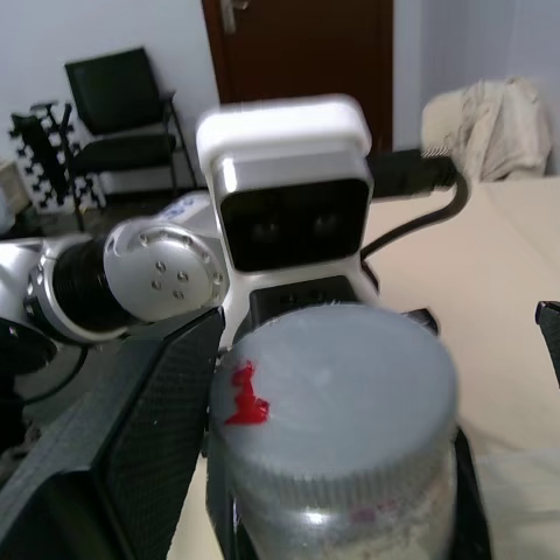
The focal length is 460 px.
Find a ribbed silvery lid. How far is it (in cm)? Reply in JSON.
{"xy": [333, 401], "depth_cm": 7.8}
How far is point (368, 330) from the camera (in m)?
0.091
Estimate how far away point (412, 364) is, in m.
0.084
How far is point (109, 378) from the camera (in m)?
0.065
